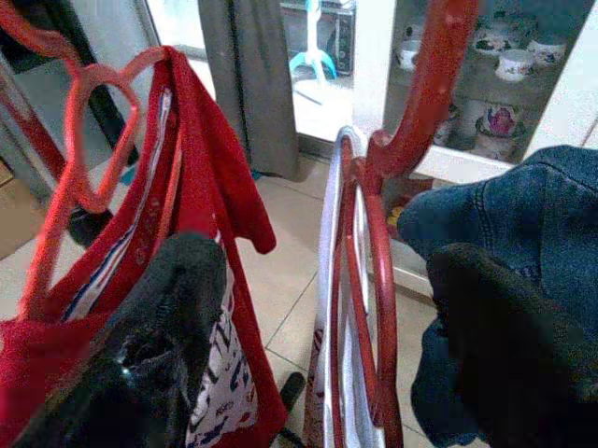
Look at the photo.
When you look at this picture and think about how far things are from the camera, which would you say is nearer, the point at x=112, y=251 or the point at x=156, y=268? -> The point at x=156, y=268.
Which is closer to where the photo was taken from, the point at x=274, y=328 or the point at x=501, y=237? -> The point at x=501, y=237.
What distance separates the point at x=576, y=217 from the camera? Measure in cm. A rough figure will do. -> 14cm.
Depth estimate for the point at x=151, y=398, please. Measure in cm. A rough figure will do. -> 6cm.
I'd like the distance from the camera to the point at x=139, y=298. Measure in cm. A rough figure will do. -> 7cm.
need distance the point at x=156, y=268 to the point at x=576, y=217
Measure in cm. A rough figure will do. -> 14cm.
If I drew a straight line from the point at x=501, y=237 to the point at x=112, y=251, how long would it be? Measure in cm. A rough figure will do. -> 19cm.
